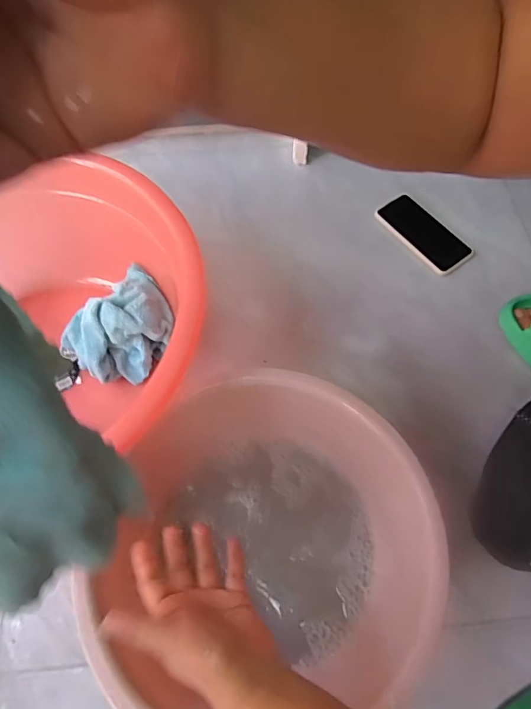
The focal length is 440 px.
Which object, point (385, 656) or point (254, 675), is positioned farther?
point (385, 656)

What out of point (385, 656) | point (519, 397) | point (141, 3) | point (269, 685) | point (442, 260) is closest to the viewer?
point (141, 3)

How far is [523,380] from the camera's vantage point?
627 millimetres

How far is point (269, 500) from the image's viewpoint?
55.6 centimetres

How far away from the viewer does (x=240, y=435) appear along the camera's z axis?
582 mm

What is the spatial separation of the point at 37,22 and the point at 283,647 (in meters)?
0.55

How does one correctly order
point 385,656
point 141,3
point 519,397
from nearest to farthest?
point 141,3 → point 385,656 → point 519,397

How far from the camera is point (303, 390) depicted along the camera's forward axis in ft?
1.63

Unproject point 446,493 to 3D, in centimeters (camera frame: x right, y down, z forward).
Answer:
(23.1, 17.8, 56.9)

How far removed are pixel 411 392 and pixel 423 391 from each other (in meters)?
0.02

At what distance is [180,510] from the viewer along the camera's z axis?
1.781ft

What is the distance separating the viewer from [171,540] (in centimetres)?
41.9

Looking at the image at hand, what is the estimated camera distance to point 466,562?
1.787 feet

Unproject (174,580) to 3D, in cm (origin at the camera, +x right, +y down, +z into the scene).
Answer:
(-8.0, 19.9, 39.1)

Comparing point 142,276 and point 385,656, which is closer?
point 385,656

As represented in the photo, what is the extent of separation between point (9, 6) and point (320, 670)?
0.57m

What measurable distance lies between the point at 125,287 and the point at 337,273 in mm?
333

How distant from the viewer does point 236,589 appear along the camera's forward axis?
0.40 metres

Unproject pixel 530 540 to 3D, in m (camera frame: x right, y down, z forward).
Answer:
(0.258, 0.180, 0.432)

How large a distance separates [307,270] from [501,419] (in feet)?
1.17

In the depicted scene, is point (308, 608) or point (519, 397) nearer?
point (308, 608)

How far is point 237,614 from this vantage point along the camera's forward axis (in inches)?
14.51

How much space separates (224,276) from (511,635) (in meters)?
0.60
